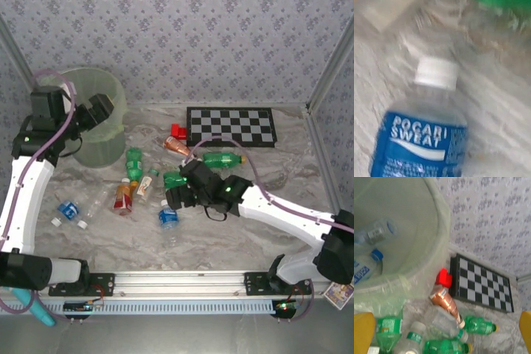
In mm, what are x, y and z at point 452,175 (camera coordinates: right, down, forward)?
(7, 57, 209)

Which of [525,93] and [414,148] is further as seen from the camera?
[525,93]

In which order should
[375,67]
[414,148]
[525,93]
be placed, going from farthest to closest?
1. [375,67]
2. [525,93]
3. [414,148]

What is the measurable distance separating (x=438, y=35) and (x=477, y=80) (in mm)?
52

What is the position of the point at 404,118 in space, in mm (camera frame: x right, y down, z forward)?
(-24, 19, 201)

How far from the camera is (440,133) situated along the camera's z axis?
200 millimetres

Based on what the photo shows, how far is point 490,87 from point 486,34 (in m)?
0.04

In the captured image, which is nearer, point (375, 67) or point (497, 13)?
point (497, 13)

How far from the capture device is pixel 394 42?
275mm

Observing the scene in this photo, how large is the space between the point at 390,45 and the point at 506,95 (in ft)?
0.37

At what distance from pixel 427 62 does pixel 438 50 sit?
46 millimetres

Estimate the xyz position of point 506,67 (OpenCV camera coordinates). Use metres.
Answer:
(0.052, -0.017, 0.245)

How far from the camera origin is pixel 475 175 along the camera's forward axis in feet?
0.81

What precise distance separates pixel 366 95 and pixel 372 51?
4.0 cm

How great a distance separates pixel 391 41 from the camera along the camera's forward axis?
276 mm

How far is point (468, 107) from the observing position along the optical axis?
25.2 centimetres

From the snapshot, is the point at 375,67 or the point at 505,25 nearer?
the point at 505,25

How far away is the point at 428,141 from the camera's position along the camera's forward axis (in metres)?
0.20

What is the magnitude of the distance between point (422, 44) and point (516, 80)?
3.41 inches

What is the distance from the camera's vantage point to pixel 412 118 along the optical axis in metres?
0.20

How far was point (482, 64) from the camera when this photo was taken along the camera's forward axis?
0.823 feet

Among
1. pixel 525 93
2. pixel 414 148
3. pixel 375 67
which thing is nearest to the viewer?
pixel 414 148

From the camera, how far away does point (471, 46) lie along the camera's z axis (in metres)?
0.26
